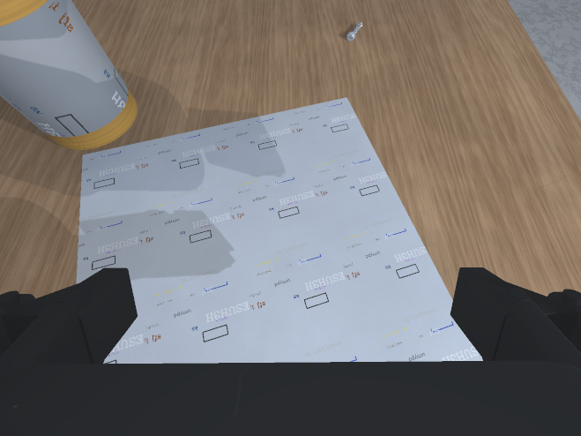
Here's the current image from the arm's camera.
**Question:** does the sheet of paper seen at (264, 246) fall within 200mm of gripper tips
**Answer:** Yes

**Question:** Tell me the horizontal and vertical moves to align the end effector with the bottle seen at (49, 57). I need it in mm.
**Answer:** Left 136mm, up 85mm

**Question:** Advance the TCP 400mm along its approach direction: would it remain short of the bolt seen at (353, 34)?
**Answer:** No

